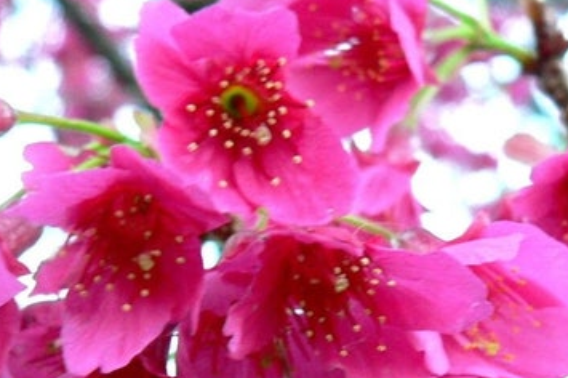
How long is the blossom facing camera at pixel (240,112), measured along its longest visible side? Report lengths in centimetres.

2.8 centimetres

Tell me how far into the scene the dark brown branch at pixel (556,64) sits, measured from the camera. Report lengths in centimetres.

24.4 centimetres

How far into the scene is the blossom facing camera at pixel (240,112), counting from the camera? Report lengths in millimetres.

207 millimetres

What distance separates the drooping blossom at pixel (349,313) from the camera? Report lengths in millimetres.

197 millimetres

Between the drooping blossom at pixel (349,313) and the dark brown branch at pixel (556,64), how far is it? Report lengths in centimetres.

6.2 centimetres

